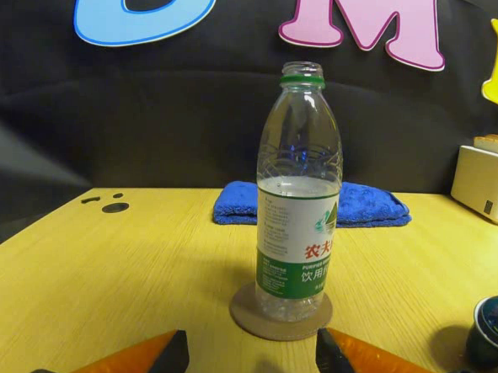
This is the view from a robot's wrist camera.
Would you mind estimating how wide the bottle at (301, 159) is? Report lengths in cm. 5.4 cm.
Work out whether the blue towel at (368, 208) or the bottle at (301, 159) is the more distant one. The blue towel.
